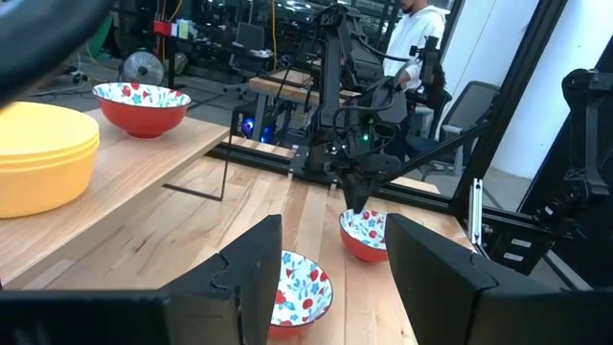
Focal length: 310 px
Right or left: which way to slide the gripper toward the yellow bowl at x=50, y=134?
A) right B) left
B) left
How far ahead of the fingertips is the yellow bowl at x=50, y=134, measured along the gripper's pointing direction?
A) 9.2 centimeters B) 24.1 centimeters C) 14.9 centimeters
C) 14.9 centimeters
